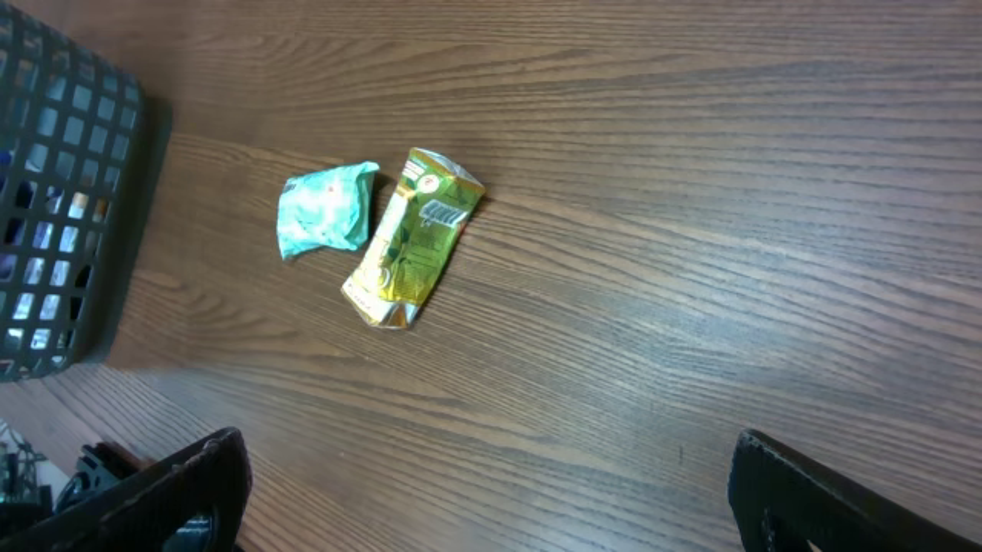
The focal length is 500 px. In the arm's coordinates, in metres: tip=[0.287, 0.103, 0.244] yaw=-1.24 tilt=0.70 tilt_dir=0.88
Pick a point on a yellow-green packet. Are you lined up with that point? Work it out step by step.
Yellow-green packet: pixel (438, 193)
Where the gripper would land, going straight down: (645, 382)
Gap right in the image ≈ -0.132 m
Gap up in the image ≈ 0.131 m
Image right, in the arm's axes = (cos(yaw), sin(yaw)) = (cos(-1.24), sin(-1.24)) = (0.325, -0.946)
Image up, in the arm's axes = (-sin(yaw), cos(yaw)) = (0.946, 0.325)
Move = gap right × image right + gap up × image up = -0.132 × (0.325, -0.946) + 0.131 × (0.946, 0.325) = (0.081, 0.167) m
New position = tip + move = (0.287, 0.103) + (0.081, 0.167) = (0.368, 0.270) m
Distance to move = √(0.081² + 0.167²) = 0.186 m
Lined up (within 0.02 m)? 0.186 ≥ 0.02, so no
